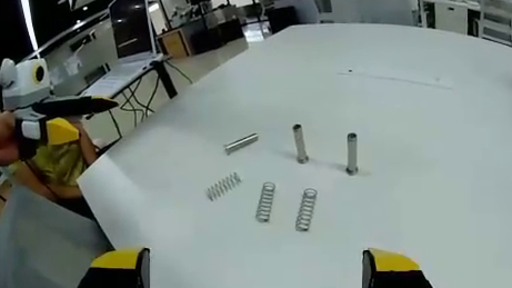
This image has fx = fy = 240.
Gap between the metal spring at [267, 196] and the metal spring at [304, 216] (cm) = 3.4
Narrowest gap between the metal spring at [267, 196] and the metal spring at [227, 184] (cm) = 4.0
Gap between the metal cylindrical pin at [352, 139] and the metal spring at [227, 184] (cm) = 14.9
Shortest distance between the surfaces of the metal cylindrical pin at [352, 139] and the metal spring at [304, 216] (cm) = 5.1
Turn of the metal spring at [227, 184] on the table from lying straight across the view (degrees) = 38
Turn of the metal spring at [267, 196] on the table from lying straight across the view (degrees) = 77
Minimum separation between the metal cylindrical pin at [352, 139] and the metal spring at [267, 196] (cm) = 9.8
